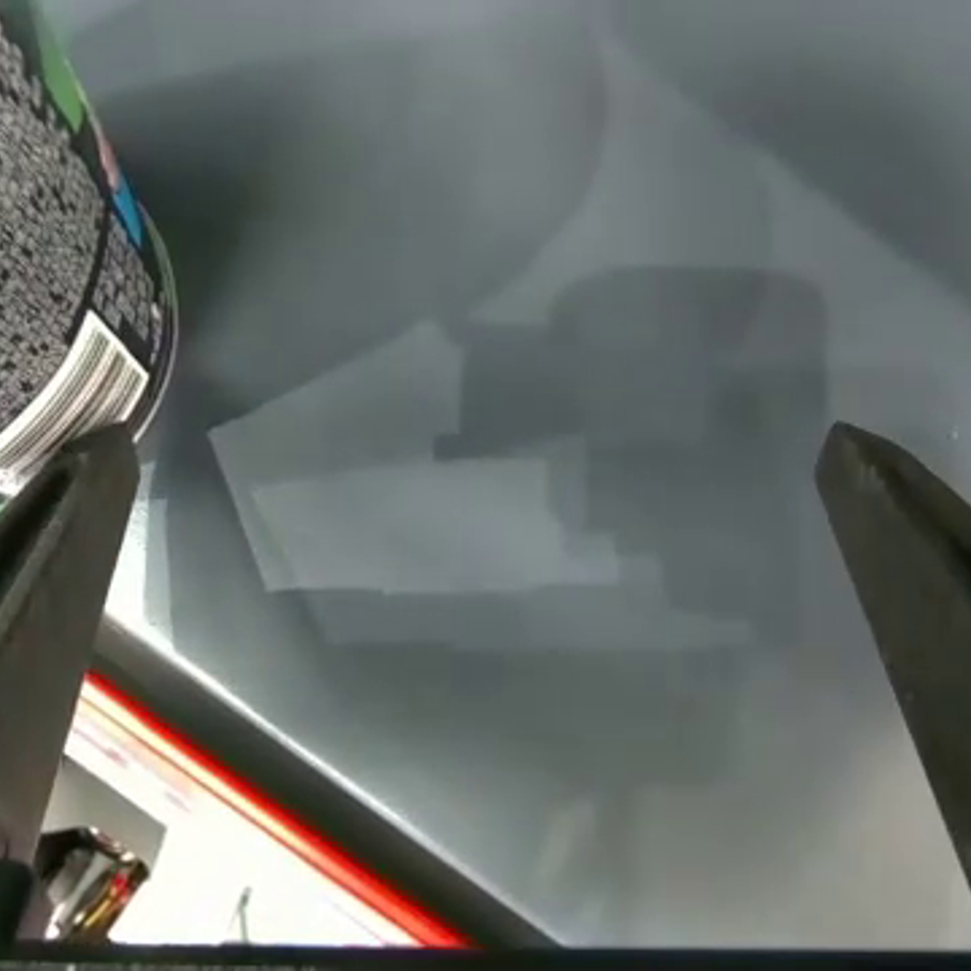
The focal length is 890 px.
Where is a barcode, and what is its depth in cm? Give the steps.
Position in the image: (93, 392)
Endpoints: (1, 489), (123, 345)
Apparent span = √((123 − 1)² + (489 − 345)²) = 189 px
True span ≈ 2.5 cm
Distance from the camera = focal length × true span / apparent span = 890 × 2.5 / 189 = 11.8 cm
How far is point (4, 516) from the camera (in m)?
0.102
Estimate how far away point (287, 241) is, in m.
0.157
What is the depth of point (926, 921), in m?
0.156
